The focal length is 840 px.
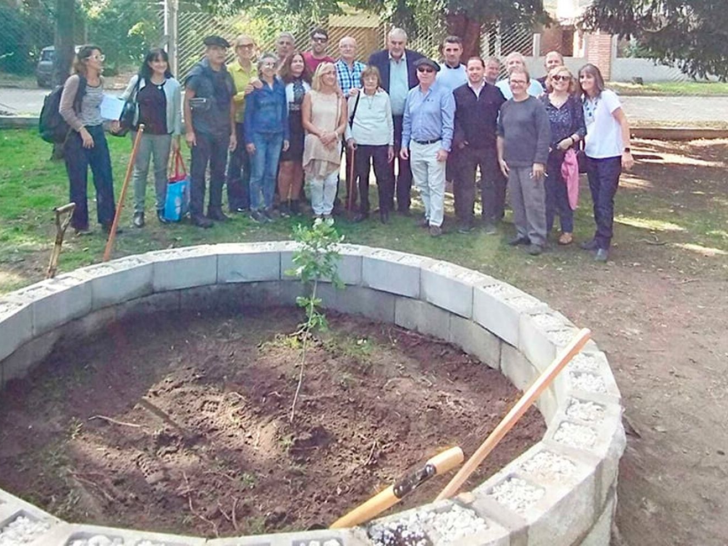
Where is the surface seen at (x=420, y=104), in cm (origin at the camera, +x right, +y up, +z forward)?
(50, 147, 733)

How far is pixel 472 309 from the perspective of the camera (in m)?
4.47

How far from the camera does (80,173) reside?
23.2ft

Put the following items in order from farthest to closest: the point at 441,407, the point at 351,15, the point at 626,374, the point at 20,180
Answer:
the point at 351,15 → the point at 20,180 → the point at 626,374 → the point at 441,407

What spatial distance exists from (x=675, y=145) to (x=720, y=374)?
9854 millimetres

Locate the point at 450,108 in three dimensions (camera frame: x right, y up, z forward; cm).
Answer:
(75, 143, 731)

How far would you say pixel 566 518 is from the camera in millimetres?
2587

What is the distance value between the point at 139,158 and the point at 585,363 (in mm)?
5013

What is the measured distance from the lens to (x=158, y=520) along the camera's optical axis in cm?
302

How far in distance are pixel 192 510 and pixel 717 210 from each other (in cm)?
786

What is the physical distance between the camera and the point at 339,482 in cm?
330

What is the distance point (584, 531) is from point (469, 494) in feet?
1.46

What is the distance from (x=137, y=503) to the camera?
3.14 meters

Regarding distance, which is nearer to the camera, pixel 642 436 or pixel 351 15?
pixel 642 436

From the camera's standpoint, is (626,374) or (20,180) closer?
(626,374)

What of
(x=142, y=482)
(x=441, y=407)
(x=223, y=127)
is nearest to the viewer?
(x=142, y=482)

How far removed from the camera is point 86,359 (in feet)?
14.2

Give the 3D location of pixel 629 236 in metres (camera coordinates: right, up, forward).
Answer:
(2.52, 0.35, 8.05)

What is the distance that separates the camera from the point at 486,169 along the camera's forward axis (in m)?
7.70

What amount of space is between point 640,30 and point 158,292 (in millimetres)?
8448

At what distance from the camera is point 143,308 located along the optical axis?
477 cm

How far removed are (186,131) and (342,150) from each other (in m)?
1.51

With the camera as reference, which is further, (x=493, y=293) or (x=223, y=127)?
(x=223, y=127)
